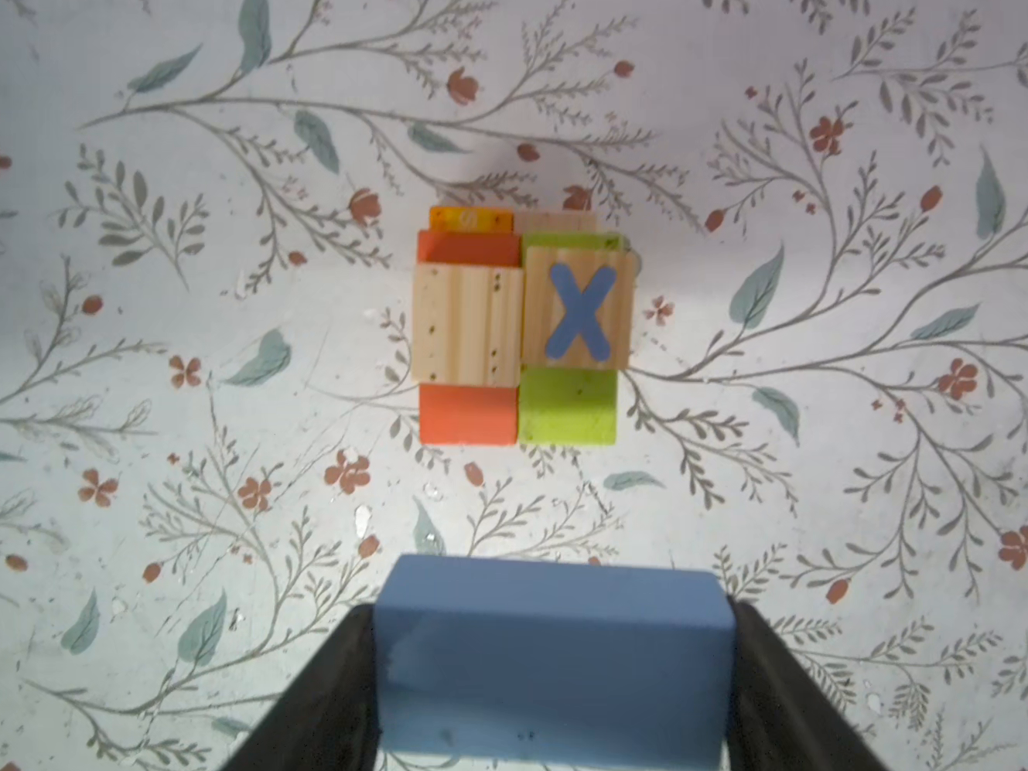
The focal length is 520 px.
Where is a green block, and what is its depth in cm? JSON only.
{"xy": [565, 400], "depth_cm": 15.6}
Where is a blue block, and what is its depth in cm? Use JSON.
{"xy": [534, 662], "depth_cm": 8.5}
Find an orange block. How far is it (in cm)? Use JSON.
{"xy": [462, 414], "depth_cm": 15.5}
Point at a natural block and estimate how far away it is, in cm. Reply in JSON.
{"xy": [467, 301], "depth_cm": 13.6}
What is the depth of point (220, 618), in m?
0.204
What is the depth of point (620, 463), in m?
0.206
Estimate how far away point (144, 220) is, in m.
0.186
